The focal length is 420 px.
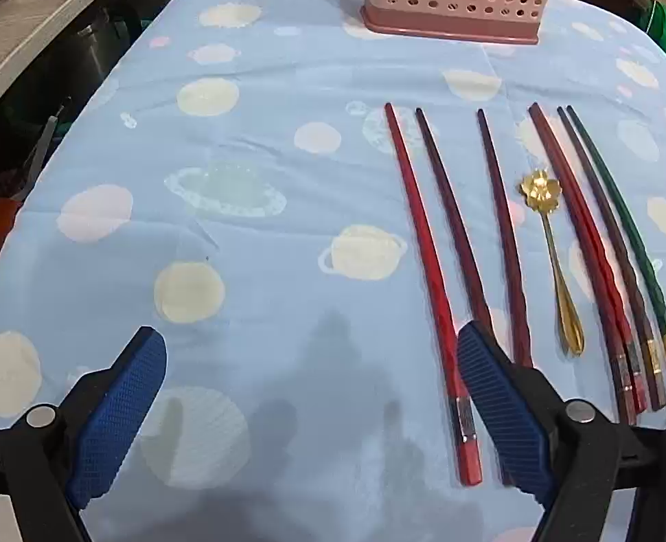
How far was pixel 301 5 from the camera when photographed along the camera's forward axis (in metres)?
0.36

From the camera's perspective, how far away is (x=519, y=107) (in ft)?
0.94

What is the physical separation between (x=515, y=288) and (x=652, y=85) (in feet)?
1.18

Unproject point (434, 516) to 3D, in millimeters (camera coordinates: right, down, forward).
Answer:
(43, 103, 150)

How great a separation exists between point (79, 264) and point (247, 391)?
0.11m

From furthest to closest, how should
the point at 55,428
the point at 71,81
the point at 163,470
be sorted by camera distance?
the point at 71,81, the point at 163,470, the point at 55,428

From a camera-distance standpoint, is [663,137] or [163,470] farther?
[663,137]

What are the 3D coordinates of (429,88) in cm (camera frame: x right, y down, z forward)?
(7.4, -13.4, 28.9)

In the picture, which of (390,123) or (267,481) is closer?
(267,481)

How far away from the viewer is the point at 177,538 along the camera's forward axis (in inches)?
5.43

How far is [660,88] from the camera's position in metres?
0.34

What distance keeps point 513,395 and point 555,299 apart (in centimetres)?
14.2

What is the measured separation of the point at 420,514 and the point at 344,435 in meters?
0.05

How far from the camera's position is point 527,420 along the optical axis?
0.255 feet

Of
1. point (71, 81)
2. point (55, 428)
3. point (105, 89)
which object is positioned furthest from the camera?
point (71, 81)

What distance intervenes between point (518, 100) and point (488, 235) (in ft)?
0.47

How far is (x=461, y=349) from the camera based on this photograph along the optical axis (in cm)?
11.9

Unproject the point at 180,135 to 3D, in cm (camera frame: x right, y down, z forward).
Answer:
(-9.8, -8.5, 24.9)

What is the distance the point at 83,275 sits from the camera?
0.19 meters

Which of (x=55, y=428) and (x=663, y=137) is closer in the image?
(x=55, y=428)

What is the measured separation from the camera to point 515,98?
29.1 centimetres

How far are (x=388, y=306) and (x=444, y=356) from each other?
0.04 m

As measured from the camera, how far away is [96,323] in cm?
18.2
